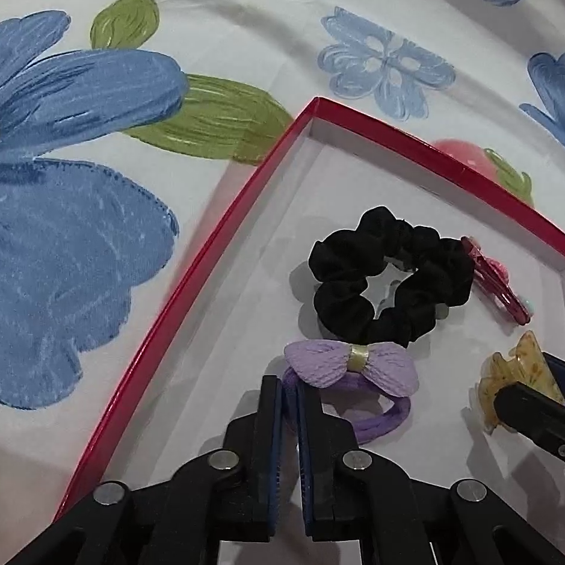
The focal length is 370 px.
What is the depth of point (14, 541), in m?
0.073
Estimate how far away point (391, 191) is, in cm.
19.7
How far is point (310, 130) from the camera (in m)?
0.198
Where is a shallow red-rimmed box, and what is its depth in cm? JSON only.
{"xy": [323, 111], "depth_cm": 19.6}
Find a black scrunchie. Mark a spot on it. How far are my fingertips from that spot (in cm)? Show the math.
Where the fingertips would meet: at (286, 390), depth ≈ 13.1 cm
Black scrunchie: at (346, 257), depth ≈ 14.6 cm
Ahead = object depth - fingertip depth = 14.6 - 13.1 = 1.5 cm
Right of the fingertips ≈ 2.4 cm
Down from the fingertips ≈ -4.9 cm
Total distance = sqrt(ahead^2 + right^2 + down^2) = sqrt(1.5^2 + 2.4^2 + (-4.9)^2) = 5.7 cm
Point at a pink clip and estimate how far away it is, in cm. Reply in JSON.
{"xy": [490, 274], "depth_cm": 17.6}
